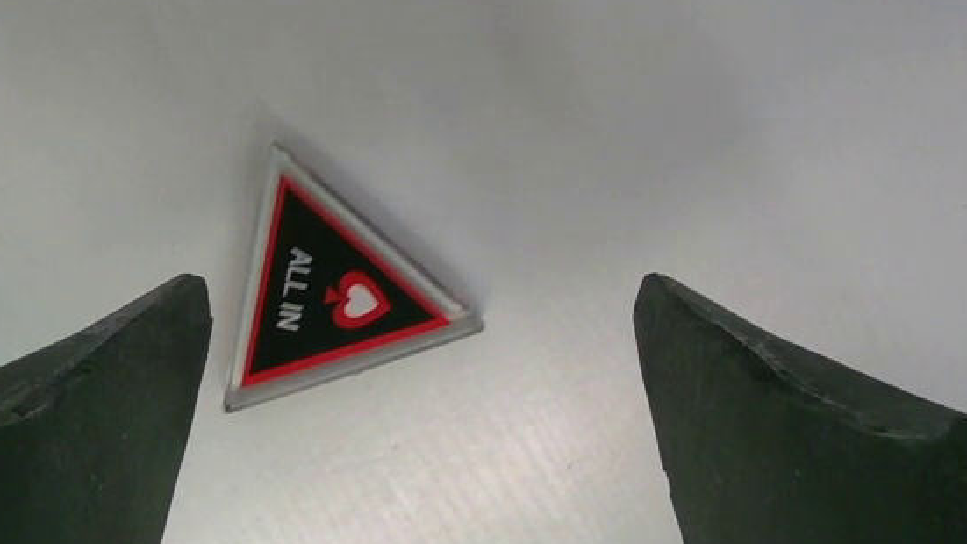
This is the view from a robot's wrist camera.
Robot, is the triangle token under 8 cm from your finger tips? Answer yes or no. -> Yes
